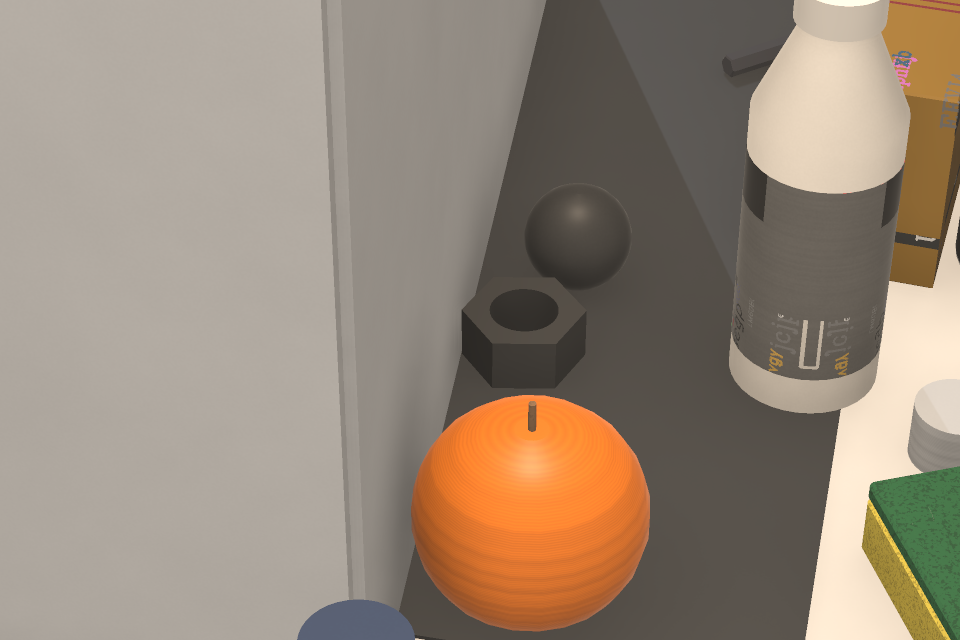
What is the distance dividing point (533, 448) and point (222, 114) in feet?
0.59

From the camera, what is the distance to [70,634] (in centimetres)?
71.0

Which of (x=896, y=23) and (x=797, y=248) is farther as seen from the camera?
(x=896, y=23)

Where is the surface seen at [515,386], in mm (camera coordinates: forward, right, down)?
(851, 13, 24)

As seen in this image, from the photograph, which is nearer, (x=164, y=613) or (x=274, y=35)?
(x=274, y=35)

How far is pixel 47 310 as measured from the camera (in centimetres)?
63.4

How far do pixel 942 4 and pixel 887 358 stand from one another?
0.14m

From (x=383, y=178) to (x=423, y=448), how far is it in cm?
15.5

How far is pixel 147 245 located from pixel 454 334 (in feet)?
0.79

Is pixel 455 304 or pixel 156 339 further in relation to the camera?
pixel 455 304

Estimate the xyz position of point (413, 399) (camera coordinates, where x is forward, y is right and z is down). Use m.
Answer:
(0.754, -0.021, 0.025)

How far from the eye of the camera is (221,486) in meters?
0.66

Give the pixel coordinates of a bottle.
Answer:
[819,211]

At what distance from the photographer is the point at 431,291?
774 mm

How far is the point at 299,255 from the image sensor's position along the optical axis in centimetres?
61.1

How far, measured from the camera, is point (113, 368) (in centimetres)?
64.3

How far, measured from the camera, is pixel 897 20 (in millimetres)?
889

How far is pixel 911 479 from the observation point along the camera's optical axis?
0.77 metres
